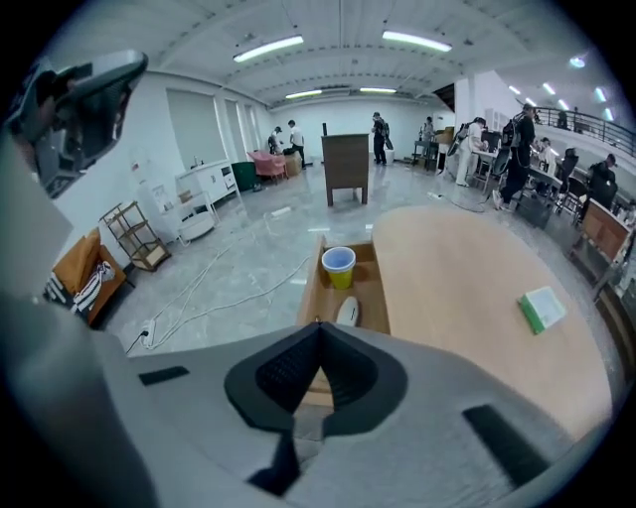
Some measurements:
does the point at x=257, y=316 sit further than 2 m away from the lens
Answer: no
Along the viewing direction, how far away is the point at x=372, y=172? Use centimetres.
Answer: 337
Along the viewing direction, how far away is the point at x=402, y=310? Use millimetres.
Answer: 185
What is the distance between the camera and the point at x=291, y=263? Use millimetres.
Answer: 971
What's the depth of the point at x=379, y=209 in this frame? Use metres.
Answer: 1.53
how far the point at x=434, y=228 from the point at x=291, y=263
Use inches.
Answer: 32
